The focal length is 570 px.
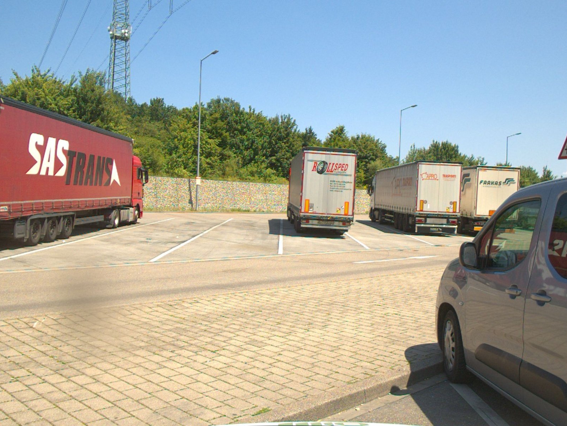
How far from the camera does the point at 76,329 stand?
250 inches

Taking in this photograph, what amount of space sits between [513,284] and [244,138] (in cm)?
5356

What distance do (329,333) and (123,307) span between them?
2.75 meters

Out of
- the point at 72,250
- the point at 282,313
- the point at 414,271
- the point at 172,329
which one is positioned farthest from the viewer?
the point at 72,250

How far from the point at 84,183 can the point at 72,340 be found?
16872 millimetres

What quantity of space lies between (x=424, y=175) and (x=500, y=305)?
93.8 ft

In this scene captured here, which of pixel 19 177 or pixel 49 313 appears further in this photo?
pixel 19 177

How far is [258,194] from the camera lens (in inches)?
2121

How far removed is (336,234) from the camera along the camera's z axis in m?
29.0

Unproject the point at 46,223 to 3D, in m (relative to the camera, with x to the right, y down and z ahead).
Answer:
(-7.54, 0.32, 18.39)

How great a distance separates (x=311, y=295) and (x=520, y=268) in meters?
5.19

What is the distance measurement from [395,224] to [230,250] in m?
20.5

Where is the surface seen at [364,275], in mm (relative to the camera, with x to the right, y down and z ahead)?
(1816, 1335, 12781)

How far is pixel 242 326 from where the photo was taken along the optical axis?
6.71m

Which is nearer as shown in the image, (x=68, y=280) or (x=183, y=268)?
(x=68, y=280)

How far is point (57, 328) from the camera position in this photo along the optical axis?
20.7 ft

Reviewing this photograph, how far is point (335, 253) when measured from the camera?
19.5m

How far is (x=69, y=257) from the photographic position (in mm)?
15581

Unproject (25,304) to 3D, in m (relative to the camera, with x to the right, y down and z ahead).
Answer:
(-3.79, 1.28, 8.47)

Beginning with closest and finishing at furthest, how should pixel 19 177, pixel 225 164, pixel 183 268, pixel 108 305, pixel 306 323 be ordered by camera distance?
pixel 306 323 → pixel 108 305 → pixel 183 268 → pixel 19 177 → pixel 225 164

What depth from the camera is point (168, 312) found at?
7430 millimetres

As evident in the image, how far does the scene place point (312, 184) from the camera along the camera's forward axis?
2656 cm

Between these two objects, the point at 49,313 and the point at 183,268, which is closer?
the point at 49,313
